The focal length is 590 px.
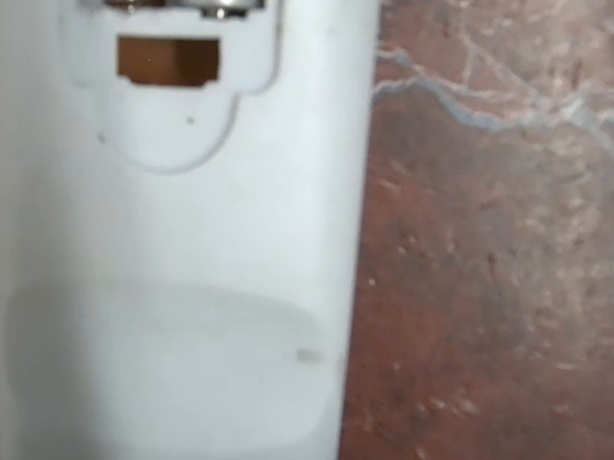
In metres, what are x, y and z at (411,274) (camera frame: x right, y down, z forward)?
(0.014, 0.006, 0.095)

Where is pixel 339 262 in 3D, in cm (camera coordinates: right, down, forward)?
(0.3, 0.3, 7.4)

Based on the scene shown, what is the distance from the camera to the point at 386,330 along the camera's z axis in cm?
9.8

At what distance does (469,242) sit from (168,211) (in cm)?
4.7

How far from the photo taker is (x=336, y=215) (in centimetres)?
7.3

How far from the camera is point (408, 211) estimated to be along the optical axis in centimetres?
9.3

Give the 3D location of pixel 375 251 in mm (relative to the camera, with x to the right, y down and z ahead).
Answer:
(9, 3, 94)

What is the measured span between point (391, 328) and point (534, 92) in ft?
0.122

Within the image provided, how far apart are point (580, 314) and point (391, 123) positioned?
0.124 ft

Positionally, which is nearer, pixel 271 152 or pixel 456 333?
pixel 271 152

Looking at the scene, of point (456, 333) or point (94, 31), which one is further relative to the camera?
point (456, 333)

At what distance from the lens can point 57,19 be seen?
0.205 feet

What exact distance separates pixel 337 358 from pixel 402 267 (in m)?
0.023

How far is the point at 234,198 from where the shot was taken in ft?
0.229

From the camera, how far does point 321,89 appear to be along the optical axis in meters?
0.069

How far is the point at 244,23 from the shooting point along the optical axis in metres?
0.066

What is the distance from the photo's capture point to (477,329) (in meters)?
0.099

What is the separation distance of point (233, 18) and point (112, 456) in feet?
0.169

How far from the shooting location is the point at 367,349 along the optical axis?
9.8cm
